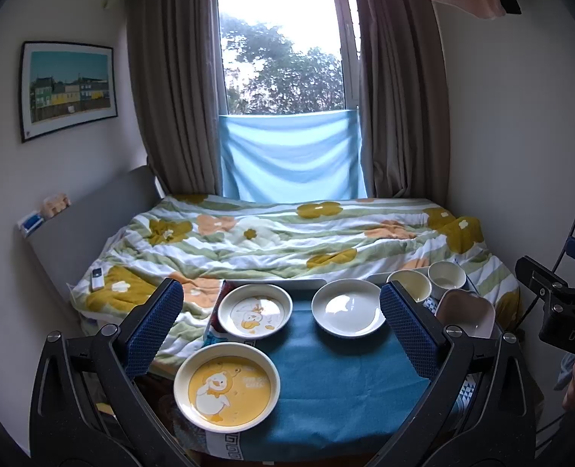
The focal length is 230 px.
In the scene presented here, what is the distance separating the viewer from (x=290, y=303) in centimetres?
54.2

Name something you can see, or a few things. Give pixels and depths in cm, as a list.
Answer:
- bed (283, 240): 120.8 cm

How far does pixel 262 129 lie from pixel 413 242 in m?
1.163

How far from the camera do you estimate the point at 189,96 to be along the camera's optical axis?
3.672 feet

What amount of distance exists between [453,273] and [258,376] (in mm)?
562

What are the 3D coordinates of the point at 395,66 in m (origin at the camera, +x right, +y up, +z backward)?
(0.616, 0.923, -0.958)

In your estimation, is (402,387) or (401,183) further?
(401,183)

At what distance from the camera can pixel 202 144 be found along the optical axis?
1308 millimetres

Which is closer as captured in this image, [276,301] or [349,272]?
[276,301]

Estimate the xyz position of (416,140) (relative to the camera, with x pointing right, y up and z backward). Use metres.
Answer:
(0.830, 0.574, -1.241)

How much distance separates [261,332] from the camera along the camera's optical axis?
0.502 m

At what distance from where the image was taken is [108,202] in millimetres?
1042

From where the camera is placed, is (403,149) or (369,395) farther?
(403,149)

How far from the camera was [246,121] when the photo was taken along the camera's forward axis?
141.6cm

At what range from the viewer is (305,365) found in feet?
1.395

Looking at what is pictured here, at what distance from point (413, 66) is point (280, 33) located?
0.859m

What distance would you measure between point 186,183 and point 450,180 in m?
1.810

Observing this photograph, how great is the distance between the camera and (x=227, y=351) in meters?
0.430
